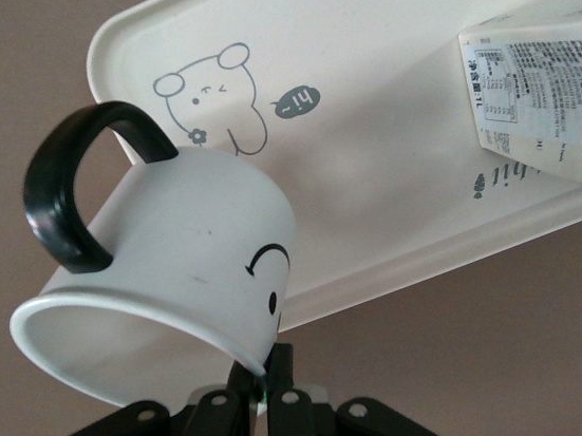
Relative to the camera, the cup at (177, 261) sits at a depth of 13.1cm.
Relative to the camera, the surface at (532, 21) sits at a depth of 18.1cm.
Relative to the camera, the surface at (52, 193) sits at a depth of 10.5cm.
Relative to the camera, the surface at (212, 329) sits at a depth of 12.5cm.
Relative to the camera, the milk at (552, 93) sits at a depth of 18.3cm.
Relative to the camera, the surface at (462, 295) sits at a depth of 29.9cm.
